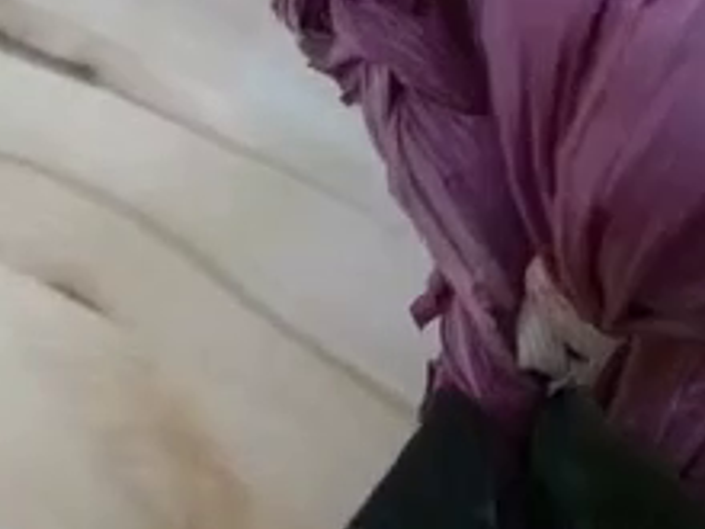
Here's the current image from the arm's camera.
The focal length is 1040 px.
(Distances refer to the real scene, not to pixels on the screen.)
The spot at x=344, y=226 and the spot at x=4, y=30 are 7.3 cm apart.
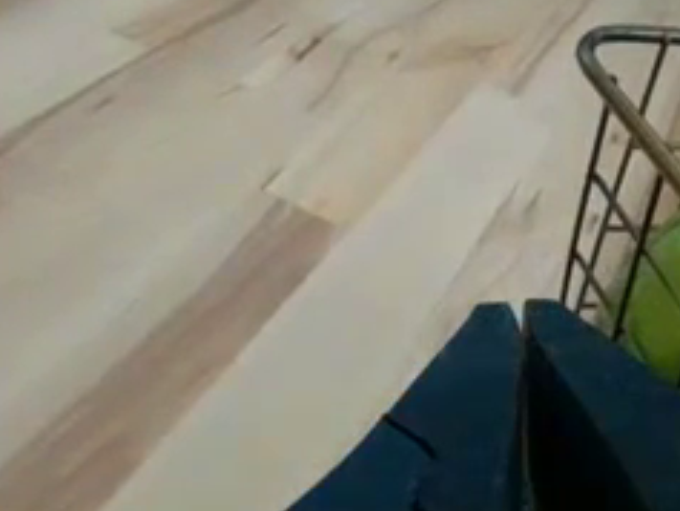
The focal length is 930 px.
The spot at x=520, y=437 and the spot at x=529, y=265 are 28.9 cm apart.
